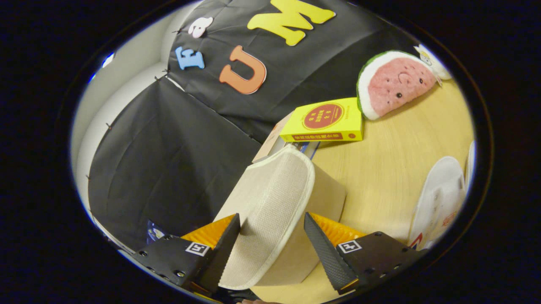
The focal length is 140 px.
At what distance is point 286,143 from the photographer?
48.3 cm

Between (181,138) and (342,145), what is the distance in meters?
1.038

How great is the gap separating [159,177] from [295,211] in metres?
1.098

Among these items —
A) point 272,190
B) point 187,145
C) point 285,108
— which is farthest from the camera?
point 187,145

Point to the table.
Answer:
(392, 168)

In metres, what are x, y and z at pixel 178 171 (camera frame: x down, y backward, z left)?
(0.142, -0.820, 0.712)

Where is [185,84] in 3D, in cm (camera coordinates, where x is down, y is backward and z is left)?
(-73.3, -86.4, 80.9)

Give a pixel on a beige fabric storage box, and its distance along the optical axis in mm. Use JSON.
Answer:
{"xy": [326, 198], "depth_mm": 181}

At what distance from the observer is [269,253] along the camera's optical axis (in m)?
0.102

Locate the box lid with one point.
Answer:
(270, 211)

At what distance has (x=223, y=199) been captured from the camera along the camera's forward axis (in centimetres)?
90.5

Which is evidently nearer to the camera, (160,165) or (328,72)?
(328,72)

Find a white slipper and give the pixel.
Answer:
[439,198]

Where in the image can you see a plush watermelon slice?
(392, 84)

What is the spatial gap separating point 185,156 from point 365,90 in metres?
1.091

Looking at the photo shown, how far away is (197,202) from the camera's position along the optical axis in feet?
2.742

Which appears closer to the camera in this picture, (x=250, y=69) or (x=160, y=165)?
(x=250, y=69)

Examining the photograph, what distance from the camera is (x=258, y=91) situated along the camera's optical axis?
71.8 cm

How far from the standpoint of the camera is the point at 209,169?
2.970 feet

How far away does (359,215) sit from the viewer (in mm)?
180

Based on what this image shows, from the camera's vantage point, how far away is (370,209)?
0.170 meters

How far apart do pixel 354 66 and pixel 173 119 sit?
1260 mm

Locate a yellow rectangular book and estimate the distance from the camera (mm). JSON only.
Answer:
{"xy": [326, 120], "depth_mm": 365}
